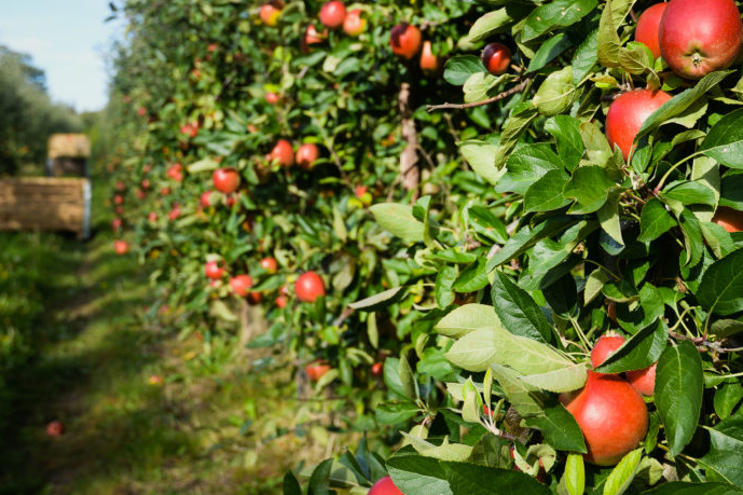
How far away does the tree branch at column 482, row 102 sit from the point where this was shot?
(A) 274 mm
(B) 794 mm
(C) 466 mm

B

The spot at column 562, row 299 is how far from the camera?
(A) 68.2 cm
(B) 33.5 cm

A

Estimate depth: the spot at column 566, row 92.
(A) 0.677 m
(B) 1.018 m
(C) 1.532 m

A

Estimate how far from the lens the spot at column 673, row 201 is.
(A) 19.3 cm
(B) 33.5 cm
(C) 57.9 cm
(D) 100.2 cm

C

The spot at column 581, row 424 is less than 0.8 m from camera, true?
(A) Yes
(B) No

A

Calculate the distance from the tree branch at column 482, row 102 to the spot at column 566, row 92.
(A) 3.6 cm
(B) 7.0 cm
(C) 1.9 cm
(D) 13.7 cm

D

